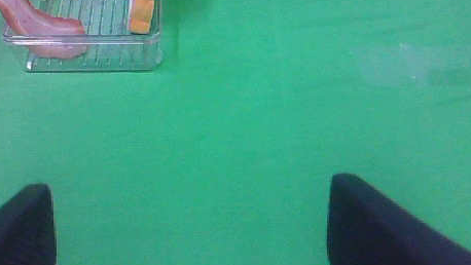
From the lens, the bacon strip located at <28, 22> is about 44.9 cm away.
The left/right gap between the gripper fingers and the bacon strip located at <28, 22> measures 13.0 cm to the left.
